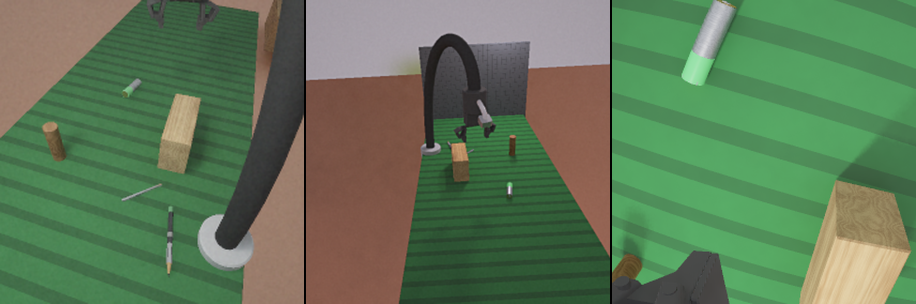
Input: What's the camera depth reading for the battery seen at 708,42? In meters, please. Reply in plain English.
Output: The distance between the camera and the battery seen at 708,42 comes out to 0.265 meters.
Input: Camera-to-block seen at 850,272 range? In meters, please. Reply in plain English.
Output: The block seen at 850,272 lies at roughly 0.240 meters from the camera.
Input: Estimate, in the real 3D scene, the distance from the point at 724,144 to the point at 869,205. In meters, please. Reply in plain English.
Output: Taking depth into account, the point at 724,144 and the point at 869,205 are 0.139 meters apart.
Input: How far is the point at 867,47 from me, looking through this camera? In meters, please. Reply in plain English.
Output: The distance between the camera and the point at 867,47 comes out to 0.263 meters.
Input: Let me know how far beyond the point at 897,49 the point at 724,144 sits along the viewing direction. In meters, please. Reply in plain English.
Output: Behind the point at 897,49, at a greater camera distance, sits the point at 724,144, by 0.060 meters.
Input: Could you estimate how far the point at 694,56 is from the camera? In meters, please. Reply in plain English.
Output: From the viewpoint of this photo, the point at 694,56 is 0.272 meters away.
